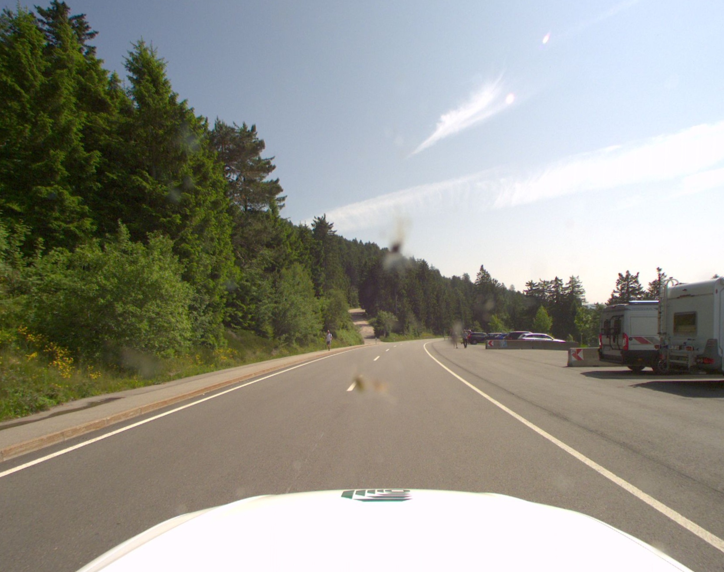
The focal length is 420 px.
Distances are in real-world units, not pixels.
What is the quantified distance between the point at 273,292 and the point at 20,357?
2586 centimetres

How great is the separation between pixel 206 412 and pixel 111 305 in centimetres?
650

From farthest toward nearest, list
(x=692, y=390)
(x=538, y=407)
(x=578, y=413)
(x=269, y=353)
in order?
(x=269, y=353), (x=692, y=390), (x=538, y=407), (x=578, y=413)

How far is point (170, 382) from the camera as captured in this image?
541 inches

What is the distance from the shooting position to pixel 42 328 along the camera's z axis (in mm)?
12860

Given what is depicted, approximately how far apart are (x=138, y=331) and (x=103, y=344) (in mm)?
2616

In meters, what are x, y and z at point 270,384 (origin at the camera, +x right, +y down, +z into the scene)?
(-2.83, 3.01, 12.82)

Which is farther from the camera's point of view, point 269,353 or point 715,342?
point 269,353

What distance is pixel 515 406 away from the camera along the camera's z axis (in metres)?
8.17

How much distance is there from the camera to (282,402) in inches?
360

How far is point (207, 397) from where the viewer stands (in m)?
10.2

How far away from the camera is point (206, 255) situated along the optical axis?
2266 cm

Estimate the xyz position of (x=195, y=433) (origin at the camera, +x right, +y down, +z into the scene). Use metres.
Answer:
(-2.60, 2.28, 6.39)

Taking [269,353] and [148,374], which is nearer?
[148,374]

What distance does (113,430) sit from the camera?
22.4 feet

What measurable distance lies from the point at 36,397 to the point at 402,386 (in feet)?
27.9

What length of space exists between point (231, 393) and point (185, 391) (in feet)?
3.77

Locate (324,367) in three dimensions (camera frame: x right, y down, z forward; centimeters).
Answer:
(-168, 359, 1829)

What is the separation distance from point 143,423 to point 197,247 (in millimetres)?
15558

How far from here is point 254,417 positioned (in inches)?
299

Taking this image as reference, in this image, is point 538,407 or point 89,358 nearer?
point 538,407

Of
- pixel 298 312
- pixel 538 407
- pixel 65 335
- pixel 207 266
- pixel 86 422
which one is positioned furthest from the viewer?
pixel 298 312

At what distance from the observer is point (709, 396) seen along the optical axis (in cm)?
936
